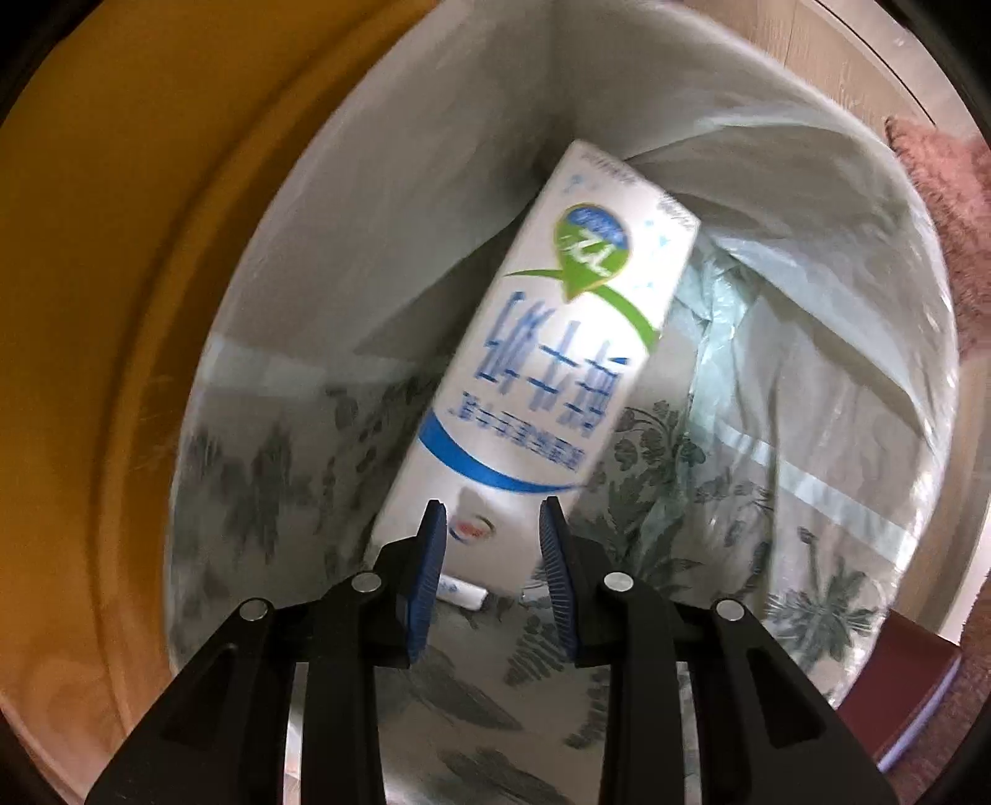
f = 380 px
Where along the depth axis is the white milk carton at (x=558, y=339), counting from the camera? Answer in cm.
11.3
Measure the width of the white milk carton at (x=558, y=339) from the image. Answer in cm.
5.5
